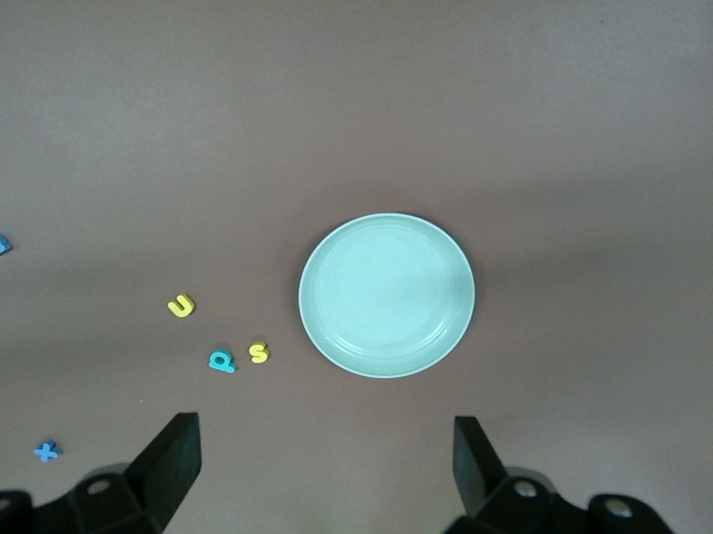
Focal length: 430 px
[request] Measure the point at 192,211 to the green plate near 387,295, straight line. Report lengths in cm.
[reply] About 23.9 cm
[request] Measure the point at 400,493 to the point at 695,292, straight line. Report lengths in cm.
[reply] About 45.6 cm
[request] Measure the point at 394,217 to the point at 87,367, straight line. Report lengths in cm.
[reply] About 42.2 cm
